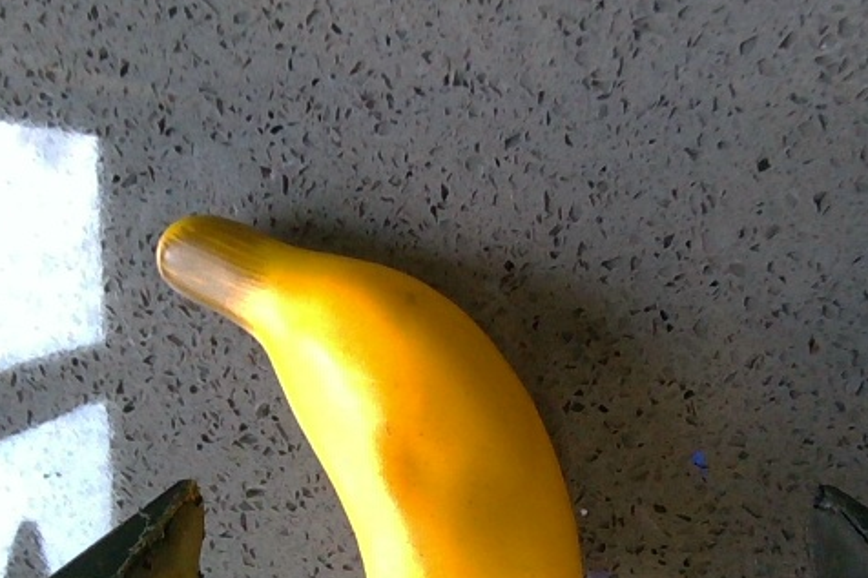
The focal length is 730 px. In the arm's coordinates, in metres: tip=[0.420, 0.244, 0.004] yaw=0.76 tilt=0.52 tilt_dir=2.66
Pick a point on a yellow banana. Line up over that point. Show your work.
Yellow banana: at (422, 425)
Spot straight below the gripper: (512, 477)
Gap right in the image ≈ -0.014 m
Gap up in the image ≈ 0.008 m
Image right, in the arm's axes = (cos(yaw), sin(yaw)) = (cos(0.76), sin(0.76)) = (0.725, 0.689)
Image up, in the arm's axes = (-sin(yaw), cos(yaw)) = (-0.689, 0.725)
Move = gap right × image right + gap up × image up = -0.014 × (0.725, 0.689) + 0.008 × (-0.689, 0.725) = (-0.016, -0.004) m
Goal = tip + move = (0.420, 0.244) + (-0.016, -0.004) = (0.404, 0.240) m
Length of the move = √((-0.016)² + (-0.004)²) = 0.016 m
Lined up before moving (within 0.02 m)? 0.016 < 0.02, so yes
